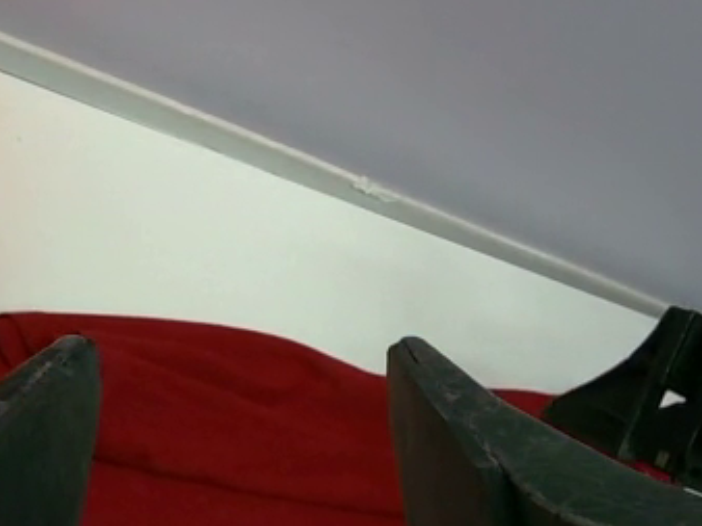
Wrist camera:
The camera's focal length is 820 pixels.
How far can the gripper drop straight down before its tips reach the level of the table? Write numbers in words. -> thirty centimetres
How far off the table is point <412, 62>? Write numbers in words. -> thirteen centimetres
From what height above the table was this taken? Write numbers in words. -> forty-two centimetres
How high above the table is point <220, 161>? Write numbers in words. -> zero centimetres
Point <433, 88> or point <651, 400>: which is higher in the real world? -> point <651, 400>
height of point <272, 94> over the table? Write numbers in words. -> four centimetres
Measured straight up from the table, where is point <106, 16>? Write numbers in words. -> five centimetres
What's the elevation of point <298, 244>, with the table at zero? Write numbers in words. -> zero centimetres
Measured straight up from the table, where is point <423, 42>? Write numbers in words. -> fifteen centimetres
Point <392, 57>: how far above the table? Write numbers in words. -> twelve centimetres
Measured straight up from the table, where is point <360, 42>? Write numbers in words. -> twelve centimetres
